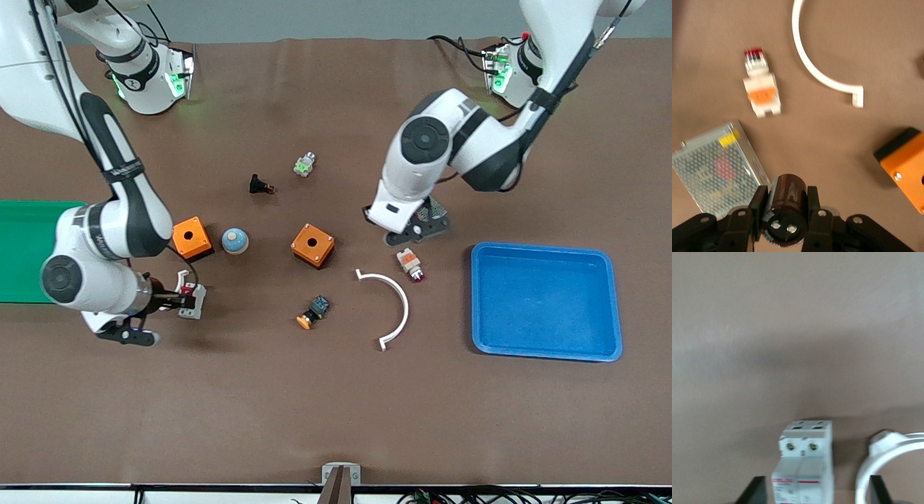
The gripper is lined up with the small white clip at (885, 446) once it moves 2.2 in right and 0.6 in up.
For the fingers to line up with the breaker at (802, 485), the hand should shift 0.4 in left.
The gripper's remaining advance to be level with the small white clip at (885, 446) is 1.6 in.
